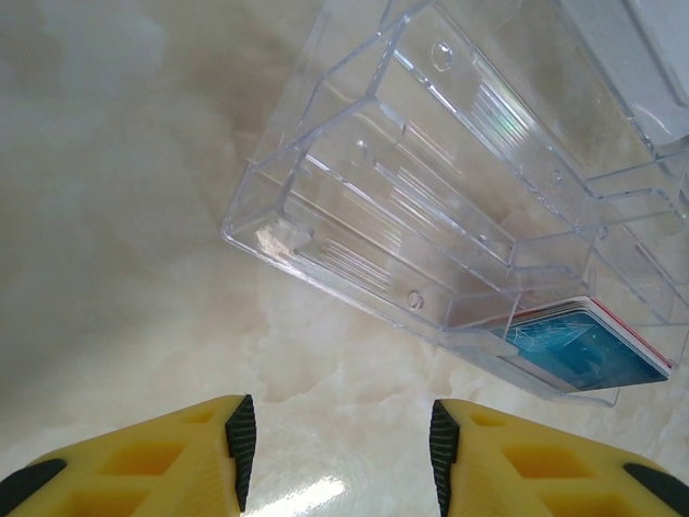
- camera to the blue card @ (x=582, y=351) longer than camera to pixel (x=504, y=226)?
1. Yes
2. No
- 2
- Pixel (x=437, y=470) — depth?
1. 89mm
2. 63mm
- 1
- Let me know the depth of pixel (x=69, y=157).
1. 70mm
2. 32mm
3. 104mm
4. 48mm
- 3
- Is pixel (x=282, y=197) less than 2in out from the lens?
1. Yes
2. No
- 2
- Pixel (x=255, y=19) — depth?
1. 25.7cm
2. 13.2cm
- 2
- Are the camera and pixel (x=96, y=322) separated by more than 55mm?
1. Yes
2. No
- 1
